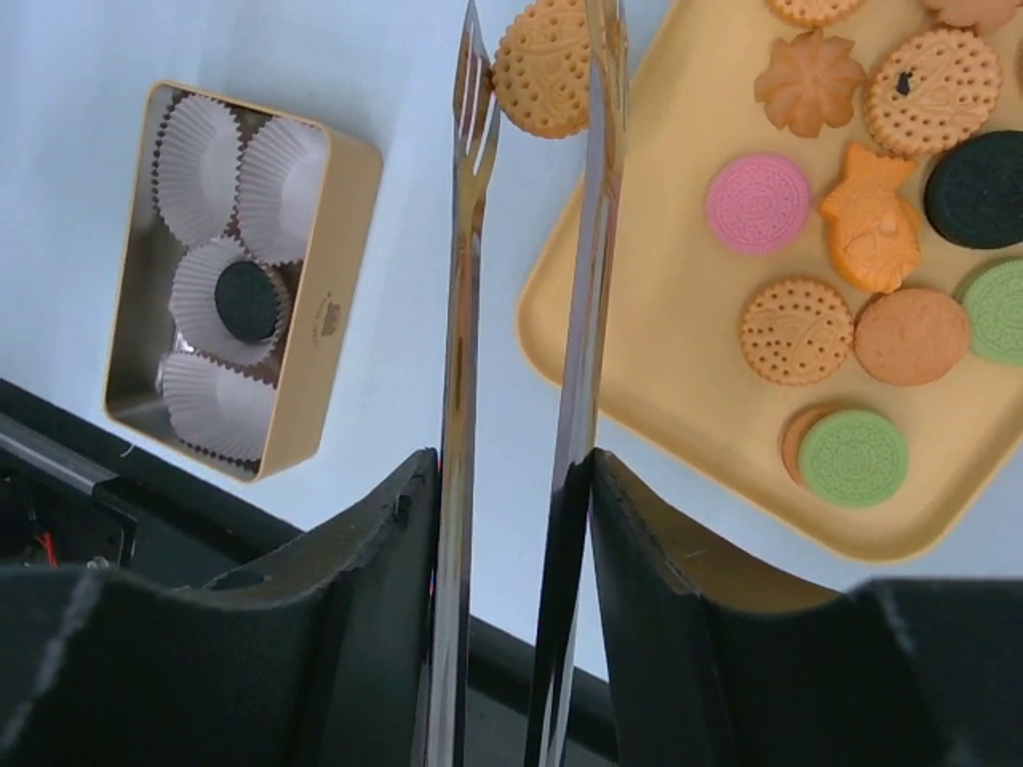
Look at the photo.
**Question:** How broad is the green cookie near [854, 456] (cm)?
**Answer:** about 4.4cm

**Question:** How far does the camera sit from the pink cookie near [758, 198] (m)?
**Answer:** about 0.276m

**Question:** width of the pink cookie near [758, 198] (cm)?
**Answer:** about 4.4cm

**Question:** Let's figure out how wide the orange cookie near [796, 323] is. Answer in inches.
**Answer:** about 1.8in

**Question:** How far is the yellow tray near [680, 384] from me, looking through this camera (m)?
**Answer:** about 0.303m

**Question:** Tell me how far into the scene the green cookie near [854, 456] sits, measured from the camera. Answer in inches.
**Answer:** about 10.7in

